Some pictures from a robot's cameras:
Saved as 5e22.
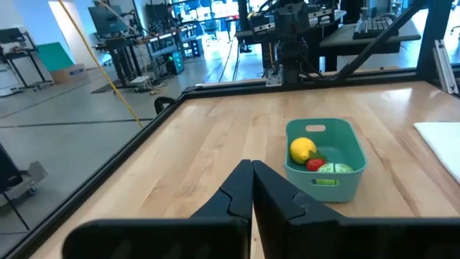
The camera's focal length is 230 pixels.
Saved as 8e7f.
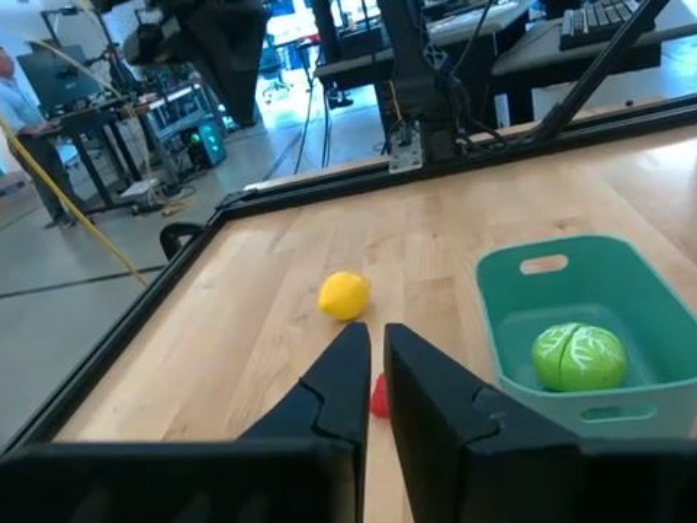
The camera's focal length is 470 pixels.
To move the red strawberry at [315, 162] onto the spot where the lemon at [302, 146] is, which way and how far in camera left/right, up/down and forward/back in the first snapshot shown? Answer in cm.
Left: 1.1 cm, then up: 2.3 cm, then forward: 2.5 cm.
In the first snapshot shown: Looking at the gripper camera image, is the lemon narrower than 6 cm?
Yes.
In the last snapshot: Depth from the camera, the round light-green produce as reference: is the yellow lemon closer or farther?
Farther.
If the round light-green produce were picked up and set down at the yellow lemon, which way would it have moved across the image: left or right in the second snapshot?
Left.
